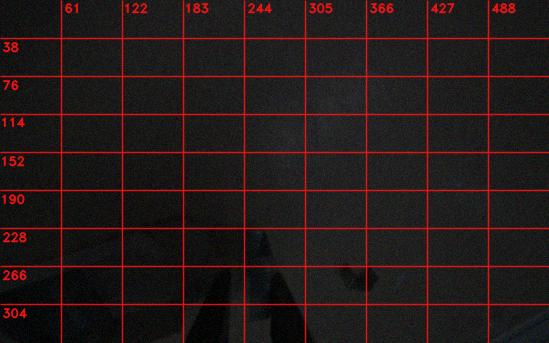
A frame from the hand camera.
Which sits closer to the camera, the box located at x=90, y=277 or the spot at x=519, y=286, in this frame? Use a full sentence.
Comparing the box located at x=90, y=277 and the spot at x=519, y=286, the smaller distance from the camera belongs to the box located at x=90, y=277.
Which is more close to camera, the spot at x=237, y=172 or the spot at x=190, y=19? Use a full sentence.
Of the spot at x=237, y=172 and the spot at x=190, y=19, the camera is closer to the spot at x=190, y=19.
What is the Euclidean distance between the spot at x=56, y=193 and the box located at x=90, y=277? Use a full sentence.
The real-world distance between the spot at x=56, y=193 and the box located at x=90, y=277 is approximately 32 millimetres.
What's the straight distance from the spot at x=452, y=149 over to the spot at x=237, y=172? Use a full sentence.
The straight-line distance between the spot at x=452, y=149 and the spot at x=237, y=172 is 83 millimetres.
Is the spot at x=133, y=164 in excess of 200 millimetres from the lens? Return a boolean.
false
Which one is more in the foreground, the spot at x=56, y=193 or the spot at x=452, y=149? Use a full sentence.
Comparing the spot at x=56, y=193 with the spot at x=452, y=149, the nearer to the camera is the spot at x=56, y=193.
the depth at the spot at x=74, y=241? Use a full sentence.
The z-distance from the camera to the spot at x=74, y=241 is 73 millimetres.
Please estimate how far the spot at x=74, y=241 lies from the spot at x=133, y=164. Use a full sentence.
The distance separating the spot at x=74, y=241 and the spot at x=133, y=164 is roughly 33 millimetres.
